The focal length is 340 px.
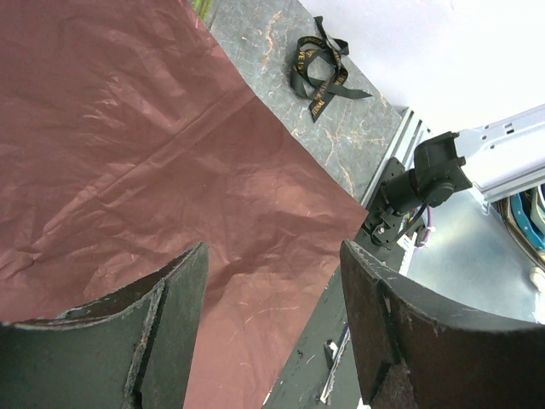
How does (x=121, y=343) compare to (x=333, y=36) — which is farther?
(x=333, y=36)

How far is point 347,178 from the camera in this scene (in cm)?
55.8

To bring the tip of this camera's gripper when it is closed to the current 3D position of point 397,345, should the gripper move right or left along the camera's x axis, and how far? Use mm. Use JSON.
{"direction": "right", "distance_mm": 31}

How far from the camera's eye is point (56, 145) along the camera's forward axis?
1.072 ft

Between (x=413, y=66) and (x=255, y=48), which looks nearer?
(x=255, y=48)

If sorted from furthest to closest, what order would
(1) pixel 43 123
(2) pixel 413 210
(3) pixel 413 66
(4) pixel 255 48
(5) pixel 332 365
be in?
(3) pixel 413 66 > (2) pixel 413 210 > (4) pixel 255 48 > (5) pixel 332 365 > (1) pixel 43 123

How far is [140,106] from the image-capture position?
389 millimetres

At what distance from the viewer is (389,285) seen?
3.67 inches

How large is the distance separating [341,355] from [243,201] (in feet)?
0.749

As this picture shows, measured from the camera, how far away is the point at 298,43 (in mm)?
599

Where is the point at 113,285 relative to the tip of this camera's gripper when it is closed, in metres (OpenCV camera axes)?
(-0.151, 0.055, 0.158)

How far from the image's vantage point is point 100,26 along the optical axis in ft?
1.243

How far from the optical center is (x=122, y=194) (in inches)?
13.54

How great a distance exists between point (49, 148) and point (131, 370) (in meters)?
0.328

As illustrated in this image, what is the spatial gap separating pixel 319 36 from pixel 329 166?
0.324 m

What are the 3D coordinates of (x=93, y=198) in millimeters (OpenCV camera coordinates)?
(-182, -8, 327)

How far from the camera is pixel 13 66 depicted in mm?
331

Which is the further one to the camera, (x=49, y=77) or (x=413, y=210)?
(x=413, y=210)

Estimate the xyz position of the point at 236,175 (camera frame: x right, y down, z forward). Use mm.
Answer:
(-53, -39, 427)

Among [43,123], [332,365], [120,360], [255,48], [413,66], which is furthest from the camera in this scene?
[413,66]

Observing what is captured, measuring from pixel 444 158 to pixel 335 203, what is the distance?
168 mm

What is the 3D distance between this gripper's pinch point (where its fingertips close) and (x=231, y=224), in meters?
0.257

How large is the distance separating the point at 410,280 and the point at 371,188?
0.499 metres

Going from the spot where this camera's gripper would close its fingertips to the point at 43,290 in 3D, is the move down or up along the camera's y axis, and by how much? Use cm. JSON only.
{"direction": "down", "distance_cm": 5.3}

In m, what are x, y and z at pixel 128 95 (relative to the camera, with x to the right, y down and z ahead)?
(-0.173, -0.129, 0.384)

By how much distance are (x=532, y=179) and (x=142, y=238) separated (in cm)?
82.1

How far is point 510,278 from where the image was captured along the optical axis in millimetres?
729
